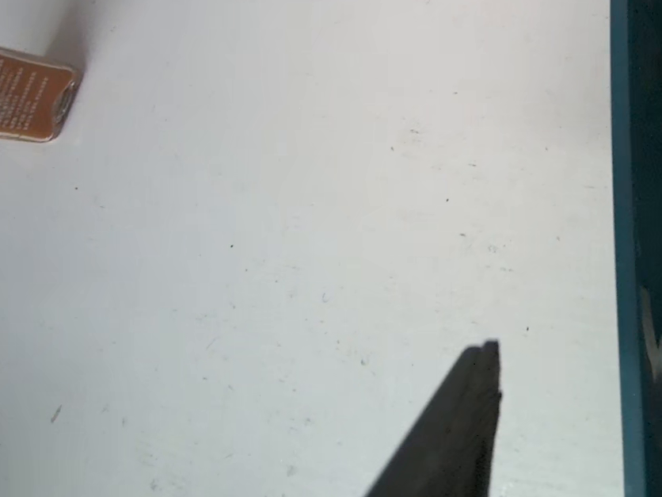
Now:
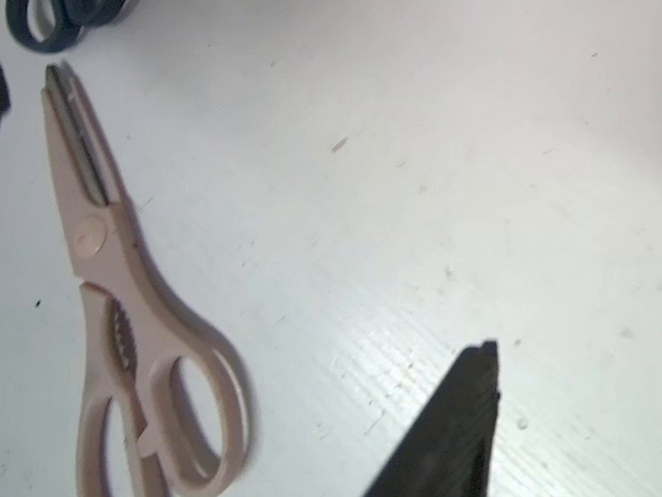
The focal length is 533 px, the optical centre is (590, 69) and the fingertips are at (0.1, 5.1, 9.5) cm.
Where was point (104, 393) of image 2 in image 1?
out of view
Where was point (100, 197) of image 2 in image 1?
out of view
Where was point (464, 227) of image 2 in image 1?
[161, 437]
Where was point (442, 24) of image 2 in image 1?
[120, 271]
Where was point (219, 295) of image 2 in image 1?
out of view
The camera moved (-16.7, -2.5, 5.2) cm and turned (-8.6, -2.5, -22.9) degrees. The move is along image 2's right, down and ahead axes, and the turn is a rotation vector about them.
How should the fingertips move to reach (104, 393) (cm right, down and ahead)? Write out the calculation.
Match in image 1: out of view, so can't triangulate
Depth by eye ~ 21.7 cm
Right of the camera ~ -19.9 cm
Down from the camera ~ 12.3 cm
From the fingertips = (right, down, depth) - fingertips = (-19.9, 12.3, 21.7) - (0.1, 5.1, 9.5) = (-20.0, 7.2, 12.2) cm
Between the fingers? no
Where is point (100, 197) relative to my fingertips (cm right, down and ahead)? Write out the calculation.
Match in image 1: out of view, so can't triangulate
Depth by eye ~ 23.7 cm
Right of the camera ~ -21.9 cm
Down from the camera ~ 5.3 cm
From the fingertips = (right, down, depth) - fingertips = (-21.9, 5.3, 23.7) - (0.1, 5.1, 9.5) = (-22.0, 0.2, 14.2) cm
Between the fingers? no
